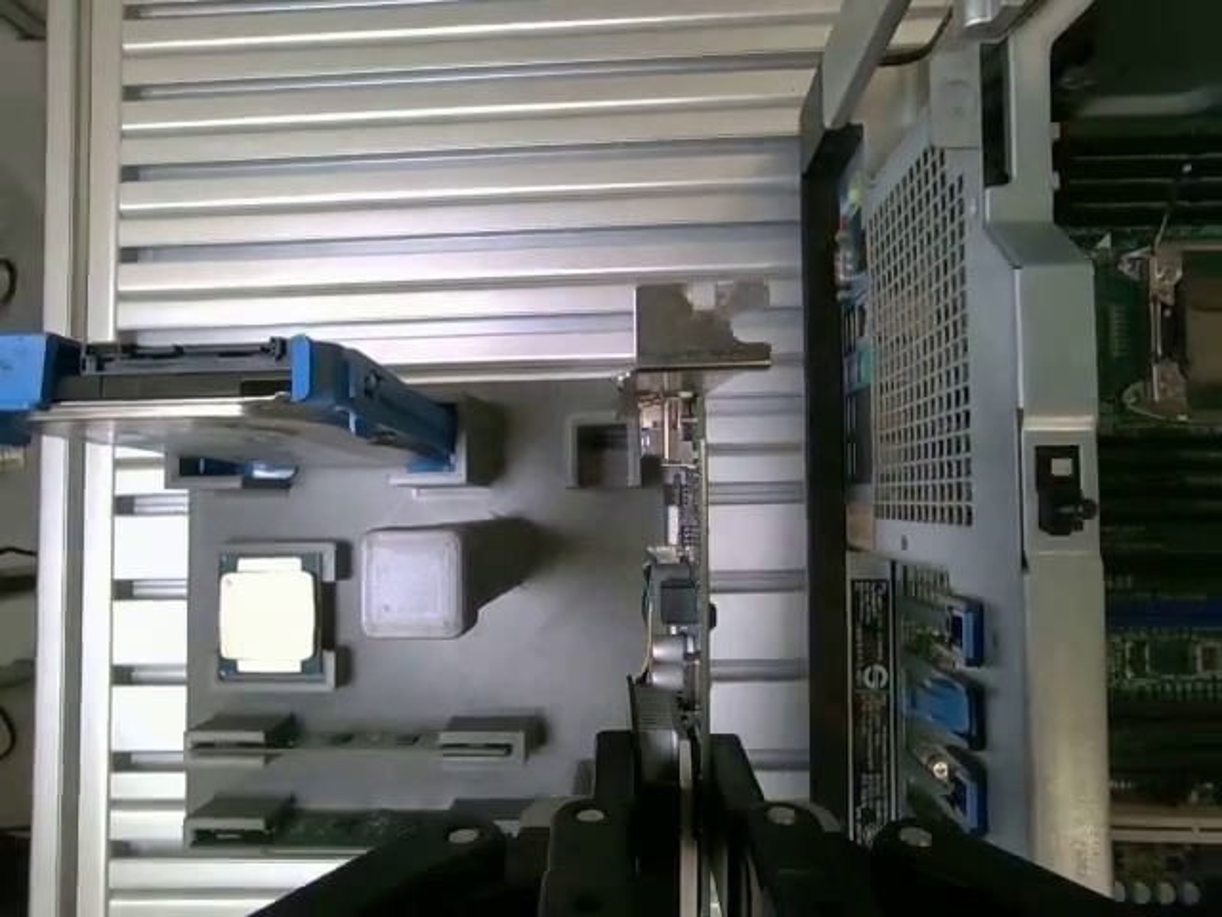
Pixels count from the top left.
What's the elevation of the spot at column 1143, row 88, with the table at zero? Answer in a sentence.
It's 40 millimeters up.
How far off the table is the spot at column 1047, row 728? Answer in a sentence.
It's 175 millimeters up.
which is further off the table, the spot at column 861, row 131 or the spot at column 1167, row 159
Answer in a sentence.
The spot at column 861, row 131 is higher.
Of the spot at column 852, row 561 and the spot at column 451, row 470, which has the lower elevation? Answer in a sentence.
It's the spot at column 852, row 561.
